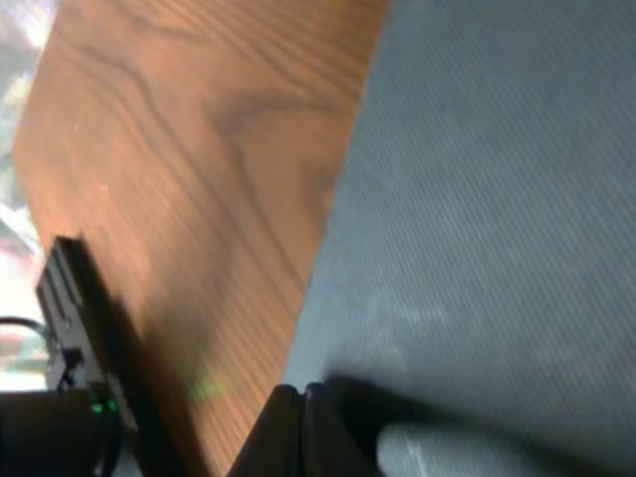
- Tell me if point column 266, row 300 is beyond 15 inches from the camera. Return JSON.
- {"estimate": false}
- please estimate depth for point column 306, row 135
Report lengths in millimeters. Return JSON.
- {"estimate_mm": 237}
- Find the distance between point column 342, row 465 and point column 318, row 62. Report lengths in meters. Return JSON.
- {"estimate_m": 0.213}
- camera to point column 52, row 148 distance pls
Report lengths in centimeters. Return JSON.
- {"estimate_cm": 52.6}
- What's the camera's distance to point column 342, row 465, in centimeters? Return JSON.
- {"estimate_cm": 6.4}
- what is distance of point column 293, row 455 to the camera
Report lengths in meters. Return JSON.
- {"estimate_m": 0.071}
